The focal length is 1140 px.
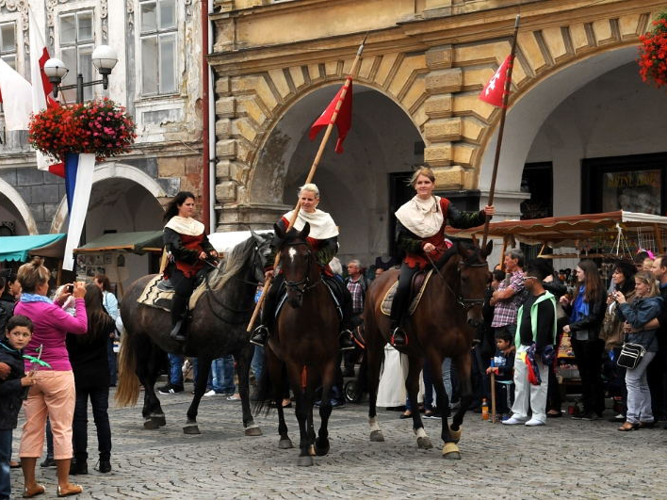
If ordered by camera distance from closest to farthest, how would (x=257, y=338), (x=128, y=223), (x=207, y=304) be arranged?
(x=257, y=338) → (x=207, y=304) → (x=128, y=223)

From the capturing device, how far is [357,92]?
20.2m

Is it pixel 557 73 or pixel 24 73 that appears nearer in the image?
pixel 557 73

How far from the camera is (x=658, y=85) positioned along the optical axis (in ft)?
45.2

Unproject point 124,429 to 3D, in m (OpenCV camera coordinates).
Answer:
(-2.16, 1.86, 11.71)

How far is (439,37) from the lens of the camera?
16819 mm

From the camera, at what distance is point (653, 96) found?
1819 cm

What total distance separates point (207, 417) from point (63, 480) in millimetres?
4951

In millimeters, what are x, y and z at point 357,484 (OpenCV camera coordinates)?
(173, 1687, 8175)

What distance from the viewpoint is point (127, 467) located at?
9.18m

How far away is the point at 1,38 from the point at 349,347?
50.4ft

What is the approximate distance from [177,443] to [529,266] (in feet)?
13.9

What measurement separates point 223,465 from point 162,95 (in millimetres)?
12460

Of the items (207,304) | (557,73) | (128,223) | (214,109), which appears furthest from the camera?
(128,223)

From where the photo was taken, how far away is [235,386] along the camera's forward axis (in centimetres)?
1551

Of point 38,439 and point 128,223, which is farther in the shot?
point 128,223

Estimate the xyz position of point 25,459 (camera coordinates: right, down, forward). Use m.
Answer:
(-2.16, 1.47, 7.94)

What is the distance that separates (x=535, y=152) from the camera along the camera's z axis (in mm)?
19673

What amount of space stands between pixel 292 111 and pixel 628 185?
5.70m

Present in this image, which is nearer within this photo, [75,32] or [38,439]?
[38,439]

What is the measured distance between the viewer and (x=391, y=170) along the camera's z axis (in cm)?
2164

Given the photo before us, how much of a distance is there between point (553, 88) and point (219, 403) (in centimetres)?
662

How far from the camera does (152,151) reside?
68.1ft
